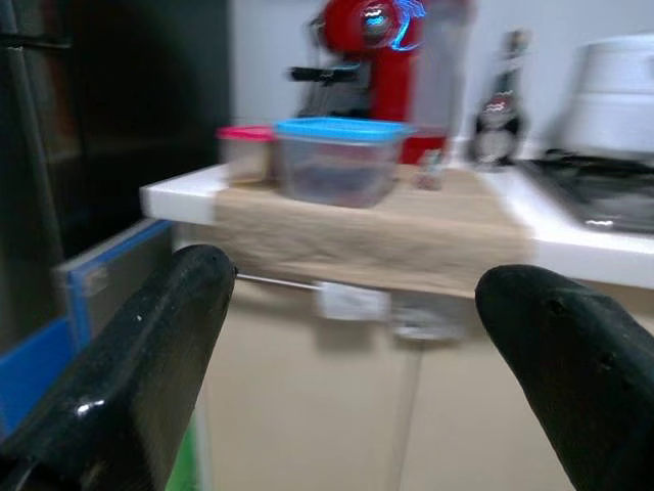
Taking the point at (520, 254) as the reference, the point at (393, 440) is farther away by 0.142 meters.
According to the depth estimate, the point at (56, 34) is 0.481 meters from the camera.
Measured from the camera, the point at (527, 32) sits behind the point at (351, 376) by 0.282 meters.
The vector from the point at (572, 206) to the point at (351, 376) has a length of 0.332 meters.
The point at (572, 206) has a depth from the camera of 0.471 meters.
